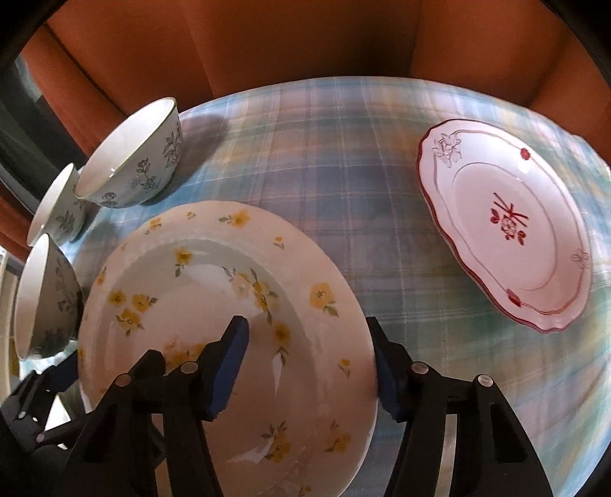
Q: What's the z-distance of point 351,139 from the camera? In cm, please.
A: 18.4 cm, roughly.
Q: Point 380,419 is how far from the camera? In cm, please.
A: It's roughly 10.1 cm from the lens.
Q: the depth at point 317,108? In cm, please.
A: 21.1 cm or so.
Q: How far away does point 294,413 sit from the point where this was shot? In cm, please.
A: That's 9.2 cm.
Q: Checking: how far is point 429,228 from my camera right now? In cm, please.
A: That's 14.1 cm.
